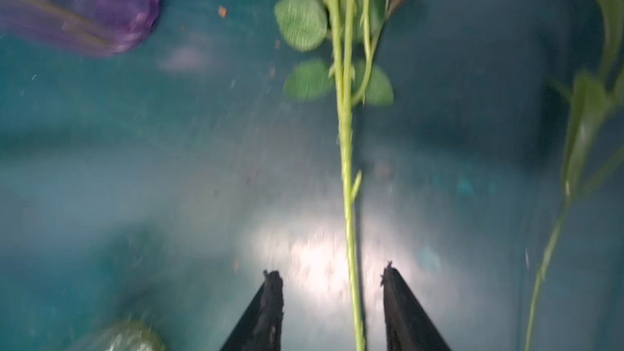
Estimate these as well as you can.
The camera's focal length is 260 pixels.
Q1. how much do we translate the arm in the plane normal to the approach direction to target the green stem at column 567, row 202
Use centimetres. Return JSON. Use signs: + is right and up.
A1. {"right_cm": 11.9, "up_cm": 0.7}

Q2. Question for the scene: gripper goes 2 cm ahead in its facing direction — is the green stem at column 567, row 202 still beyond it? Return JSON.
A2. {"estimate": true}

